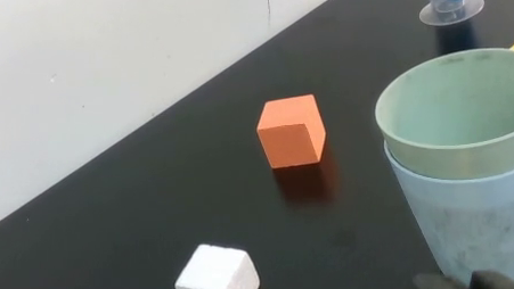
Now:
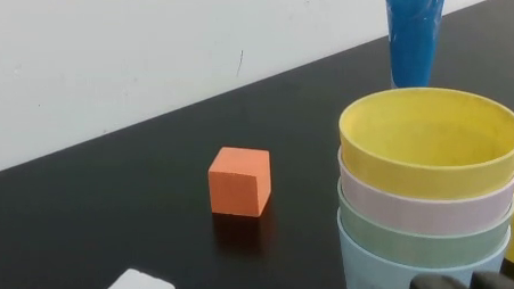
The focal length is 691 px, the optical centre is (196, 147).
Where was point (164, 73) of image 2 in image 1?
[195, 41]
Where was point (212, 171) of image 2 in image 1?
[261, 129]
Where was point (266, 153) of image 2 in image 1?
[310, 97]
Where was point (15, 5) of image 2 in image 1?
[33, 15]
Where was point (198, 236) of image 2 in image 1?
[263, 195]
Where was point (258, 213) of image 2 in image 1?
[317, 158]
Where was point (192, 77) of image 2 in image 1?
[223, 38]
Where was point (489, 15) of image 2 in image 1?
out of view
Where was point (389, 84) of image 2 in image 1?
out of view
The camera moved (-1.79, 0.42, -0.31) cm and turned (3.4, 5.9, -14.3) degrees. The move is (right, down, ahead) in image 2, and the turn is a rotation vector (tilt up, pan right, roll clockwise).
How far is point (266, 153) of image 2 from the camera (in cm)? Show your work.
Same point in image 1: (310, 97)
Lens distortion: small
Corrected for the turn = (310, 97) rotated by (-3.4, -5.9, 14.3) degrees = (242, 159)
Shift in x = 242 - 266 = -24 px
Pixels from centre = 242 - 196 = 46 px
Depth = (focal length * move right - pixels from centre * move ahead) / shift = (691 * (-1.79) - 46 * (-0.31)) / (-24) = (-1236.89 - (-14.26)) / (-24) = -1222.63 / (-24) = 50.9 cm
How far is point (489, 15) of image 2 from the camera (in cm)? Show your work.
Same point in image 1: out of view, so can't triangulate
Depth by eye ~ 85.0 cm
